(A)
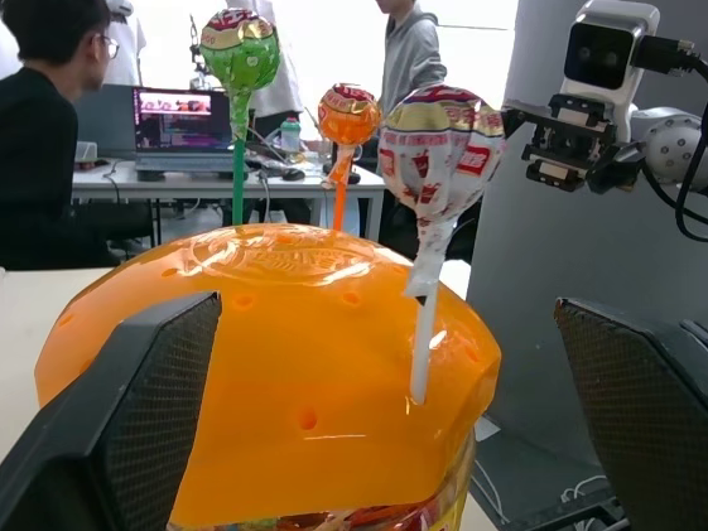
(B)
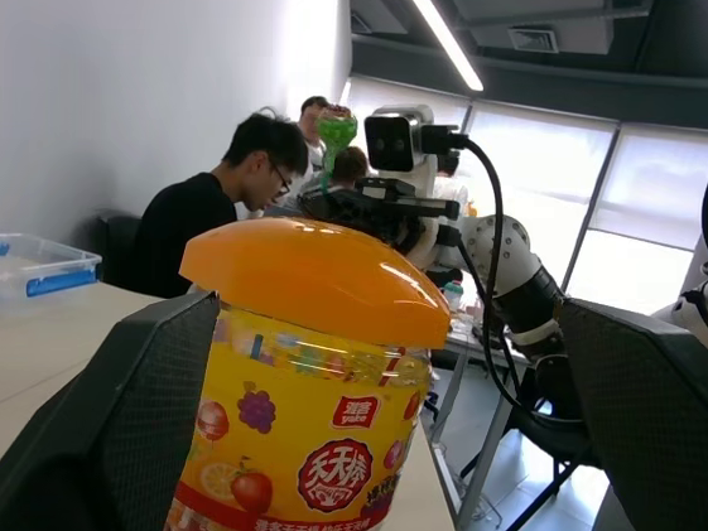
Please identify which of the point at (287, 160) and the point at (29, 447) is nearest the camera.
the point at (29, 447)
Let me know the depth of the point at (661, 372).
69 mm
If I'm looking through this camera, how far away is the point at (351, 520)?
187 mm
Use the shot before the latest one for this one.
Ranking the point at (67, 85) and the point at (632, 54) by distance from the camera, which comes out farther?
the point at (67, 85)
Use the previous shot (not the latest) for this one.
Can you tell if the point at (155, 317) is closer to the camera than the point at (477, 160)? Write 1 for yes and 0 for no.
1
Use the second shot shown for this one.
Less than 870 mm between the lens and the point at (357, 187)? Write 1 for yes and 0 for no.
1
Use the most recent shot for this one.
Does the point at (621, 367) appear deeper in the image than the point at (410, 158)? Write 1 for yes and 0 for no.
0
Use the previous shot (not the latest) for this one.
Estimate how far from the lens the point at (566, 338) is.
99 mm
